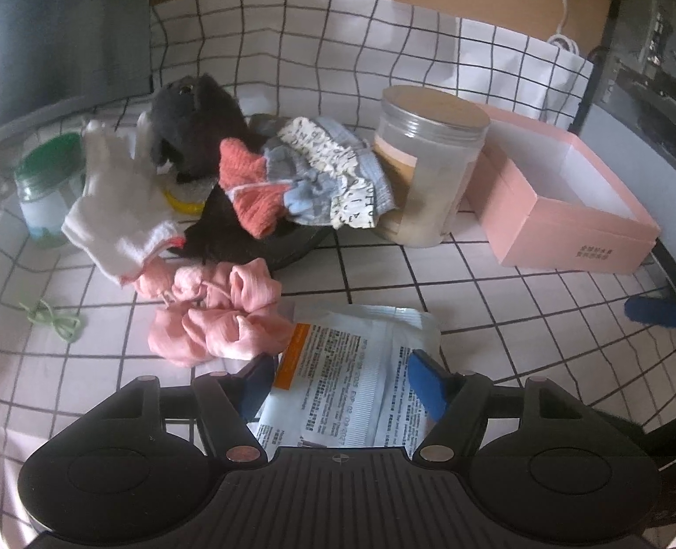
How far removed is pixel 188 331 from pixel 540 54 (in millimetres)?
499

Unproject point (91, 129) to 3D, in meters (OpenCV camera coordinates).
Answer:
(-0.192, -0.113, 0.184)

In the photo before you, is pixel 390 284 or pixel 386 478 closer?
pixel 386 478

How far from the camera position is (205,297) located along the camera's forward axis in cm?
16.3

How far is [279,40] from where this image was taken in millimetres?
294

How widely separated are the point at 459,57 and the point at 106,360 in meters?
0.486

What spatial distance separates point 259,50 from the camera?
0.948 feet

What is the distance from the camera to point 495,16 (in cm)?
29.5

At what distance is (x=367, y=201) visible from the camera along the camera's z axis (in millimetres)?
184

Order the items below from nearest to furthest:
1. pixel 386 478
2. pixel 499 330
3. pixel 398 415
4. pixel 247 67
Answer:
pixel 386 478, pixel 398 415, pixel 499 330, pixel 247 67

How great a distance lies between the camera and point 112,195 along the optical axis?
191 millimetres

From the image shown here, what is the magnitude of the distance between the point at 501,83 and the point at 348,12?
226 mm

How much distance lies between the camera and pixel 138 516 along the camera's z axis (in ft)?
0.120

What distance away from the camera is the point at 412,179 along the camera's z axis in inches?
7.70

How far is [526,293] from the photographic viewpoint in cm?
22.0

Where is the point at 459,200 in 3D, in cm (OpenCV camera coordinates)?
(8.3, -5.1, 21.3)

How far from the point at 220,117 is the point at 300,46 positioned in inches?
7.04

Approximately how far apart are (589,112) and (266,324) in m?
0.496

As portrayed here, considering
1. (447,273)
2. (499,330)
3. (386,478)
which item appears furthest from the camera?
(447,273)

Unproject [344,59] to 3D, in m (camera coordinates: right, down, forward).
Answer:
(0.007, -0.247, 0.321)

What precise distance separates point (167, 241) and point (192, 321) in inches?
2.37

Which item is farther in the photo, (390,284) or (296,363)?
(390,284)

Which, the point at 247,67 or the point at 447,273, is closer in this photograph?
the point at 447,273
